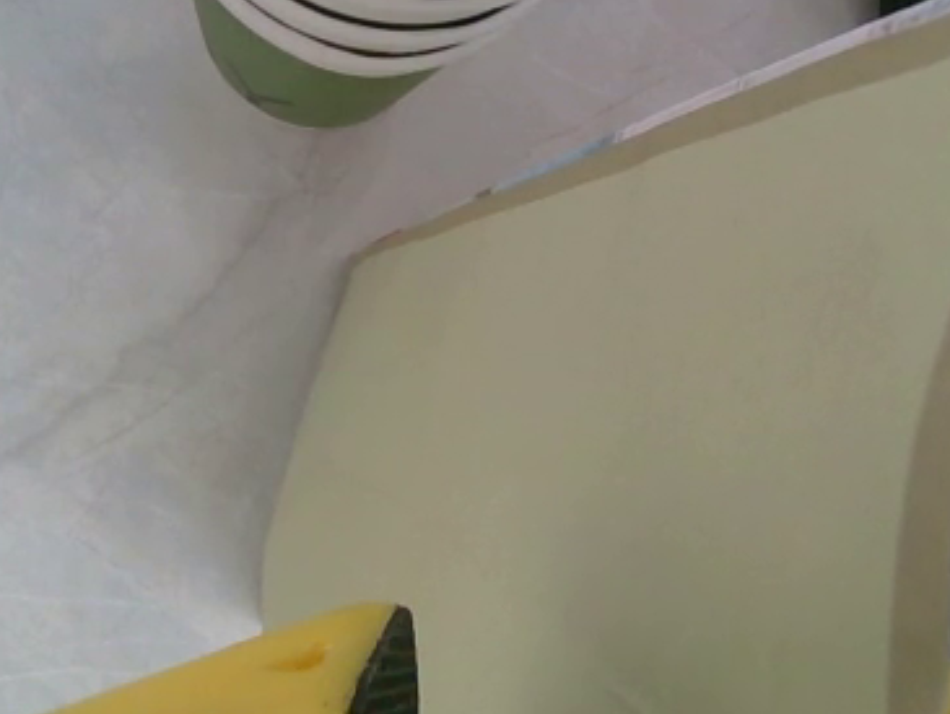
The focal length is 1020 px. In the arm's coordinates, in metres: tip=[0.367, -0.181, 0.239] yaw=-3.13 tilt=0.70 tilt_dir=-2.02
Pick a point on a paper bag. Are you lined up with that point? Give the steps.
Paper bag: at (720, 424)
Spot straight below the gripper: (557, 656)
Offset right in the picture ≈ 0.009 m
Offset up in the picture ≈ 0.021 m
Picture right, in the arm's axes = (cos(yaw), sin(yaw)) = (cos(-3.13), sin(-3.13)) = (-1.000, -0.012)
Picture up, in the arm's axes = (-sin(yaw), cos(yaw)) = (0.012, -1.000)
Move = offset right * picture right + offset up * picture up = 0.009 * (-1.000, -0.012) + 0.021 * (0.012, -1.000) = (-0.009, -0.021) m
Goal = tip + move = (0.367, -0.181) + (-0.009, -0.021) = (0.358, -0.202) m
Length of the move = sqrt((-0.009)^2 + (-0.021)^2) = 0.023 m
Lined up (within 0.02 m)? 0.023 >= 0.02, so no
